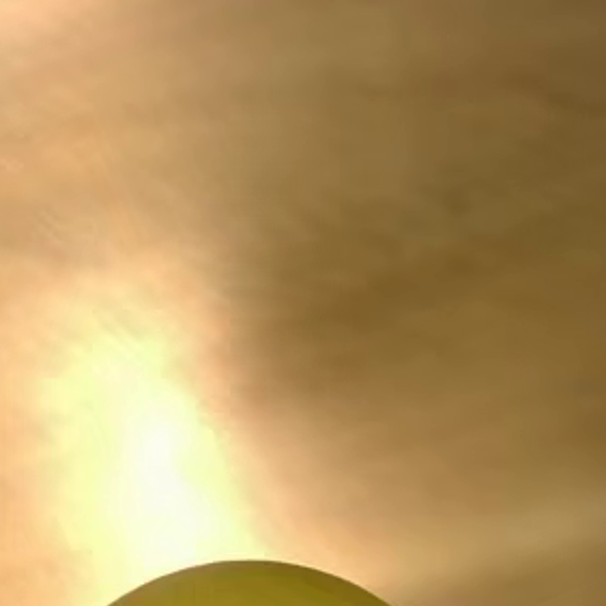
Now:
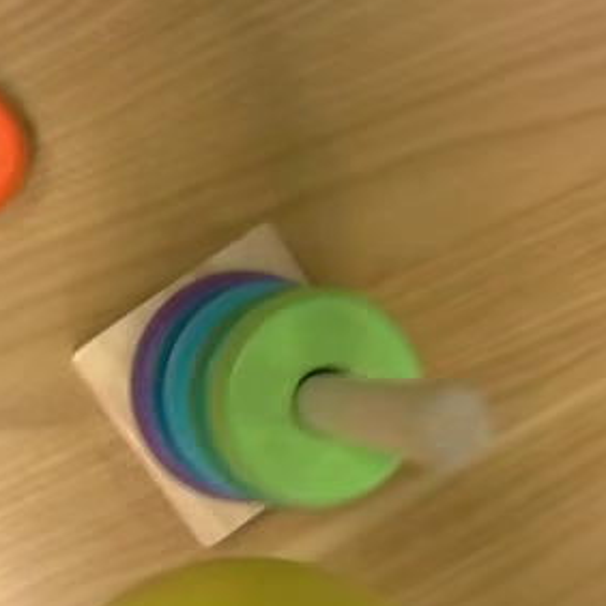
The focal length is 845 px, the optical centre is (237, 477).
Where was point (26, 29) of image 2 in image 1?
out of view
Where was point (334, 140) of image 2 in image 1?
out of view
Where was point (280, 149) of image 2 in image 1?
out of view
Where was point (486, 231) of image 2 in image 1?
out of view
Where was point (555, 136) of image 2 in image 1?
out of view
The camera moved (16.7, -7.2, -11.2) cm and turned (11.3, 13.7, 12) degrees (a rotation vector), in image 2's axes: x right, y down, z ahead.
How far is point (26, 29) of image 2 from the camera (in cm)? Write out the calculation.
Same point in image 1: out of view, so can't triangulate
Estimated depth ≈ 28.4 cm
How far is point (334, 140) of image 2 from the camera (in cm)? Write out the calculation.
Same point in image 1: out of view, so can't triangulate
Estimated depth ≈ 31.2 cm
